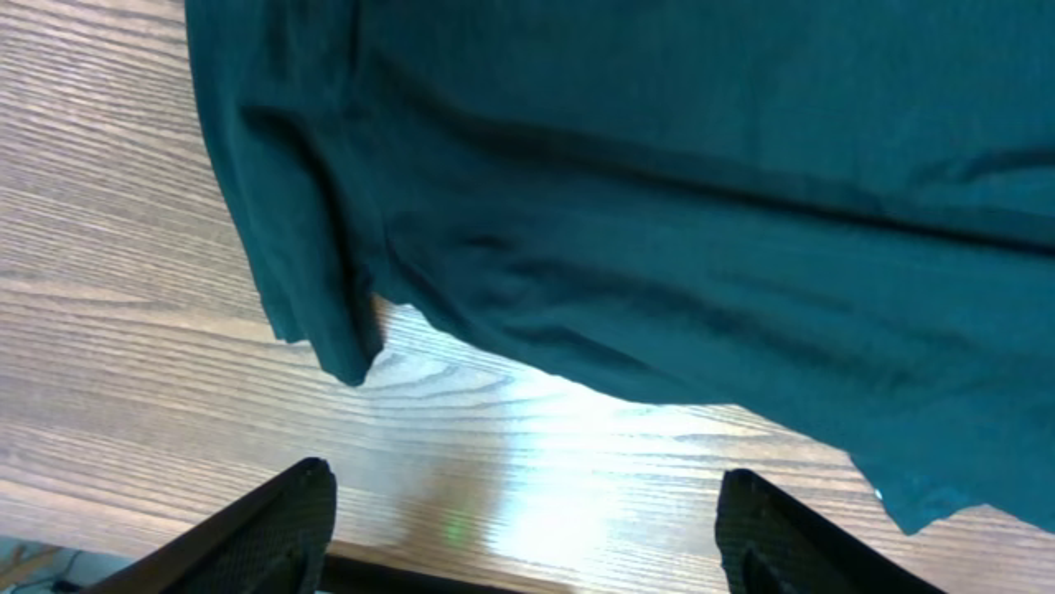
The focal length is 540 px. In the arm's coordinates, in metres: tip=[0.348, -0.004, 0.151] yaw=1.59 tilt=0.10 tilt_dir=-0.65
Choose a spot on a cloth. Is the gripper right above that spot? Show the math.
Cloth: at (698, 197)
Where the gripper would land: (551, 188)
Offset right in the image ≈ 0.063 m
Offset up in the image ≈ -0.001 m
Image right, in the arm's axes = (cos(yaw), sin(yaw)) = (cos(1.59), sin(1.59)) = (-0.019, 1.000)
Image up, in the arm's axes = (-sin(yaw), cos(yaw)) = (-1.000, -0.019)
Move = offset right · image right + offset up · image up = 0.063 · (-0.019, 1.000) + (-0.001) · (-1.000, -0.019) = (0.000, 0.063) m
Target = tip + move = (0.348, -0.004) + (0.000, 0.063) = (0.348, 0.059) m
Distance to move = √(0.000² + 0.063²) = 0.063 m
Lined up (within 0.02 m)? 0.063 ≥ 0.02, so no
